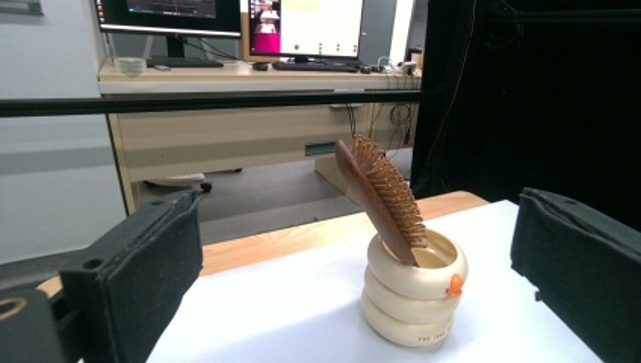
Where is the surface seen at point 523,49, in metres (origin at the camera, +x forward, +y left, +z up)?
(1.358, -0.853, 0.551)

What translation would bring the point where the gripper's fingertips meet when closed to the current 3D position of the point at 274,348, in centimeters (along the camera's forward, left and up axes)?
(21.7, 5.7, -16.3)

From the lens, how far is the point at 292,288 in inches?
16.18

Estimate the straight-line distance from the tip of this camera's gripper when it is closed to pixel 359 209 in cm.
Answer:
177.8

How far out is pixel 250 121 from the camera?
4.708 feet

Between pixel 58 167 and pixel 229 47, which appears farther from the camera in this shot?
pixel 229 47

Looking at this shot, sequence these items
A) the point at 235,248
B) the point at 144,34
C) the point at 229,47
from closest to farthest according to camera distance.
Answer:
the point at 235,248 → the point at 144,34 → the point at 229,47

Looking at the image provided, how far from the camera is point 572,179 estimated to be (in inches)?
49.39

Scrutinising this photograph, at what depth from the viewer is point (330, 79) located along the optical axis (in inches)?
58.81

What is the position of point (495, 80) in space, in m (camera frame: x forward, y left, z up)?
(1.462, -0.787, 0.449)

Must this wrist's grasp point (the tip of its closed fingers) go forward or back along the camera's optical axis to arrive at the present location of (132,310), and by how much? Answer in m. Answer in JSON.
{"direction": "back", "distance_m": 0.050}

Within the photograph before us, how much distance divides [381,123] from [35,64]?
4.691ft

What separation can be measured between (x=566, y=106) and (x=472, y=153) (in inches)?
17.30

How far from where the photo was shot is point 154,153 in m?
1.319

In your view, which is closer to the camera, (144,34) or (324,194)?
(144,34)

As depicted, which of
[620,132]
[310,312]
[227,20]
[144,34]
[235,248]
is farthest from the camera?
[227,20]

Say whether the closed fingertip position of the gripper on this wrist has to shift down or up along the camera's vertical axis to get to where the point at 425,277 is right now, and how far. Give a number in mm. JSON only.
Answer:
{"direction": "down", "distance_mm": 83}

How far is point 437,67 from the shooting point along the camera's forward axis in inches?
56.45

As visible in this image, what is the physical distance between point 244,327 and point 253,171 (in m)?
1.932

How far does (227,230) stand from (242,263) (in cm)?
116.7

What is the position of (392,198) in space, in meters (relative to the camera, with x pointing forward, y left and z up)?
(0.272, -0.060, -0.015)

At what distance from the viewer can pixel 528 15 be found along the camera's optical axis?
1.228m

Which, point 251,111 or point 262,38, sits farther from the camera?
point 262,38

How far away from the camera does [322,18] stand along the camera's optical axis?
1704 mm

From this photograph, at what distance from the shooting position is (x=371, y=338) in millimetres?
349

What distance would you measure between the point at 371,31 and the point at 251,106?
414.8cm

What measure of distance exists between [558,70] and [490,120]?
13.48 inches
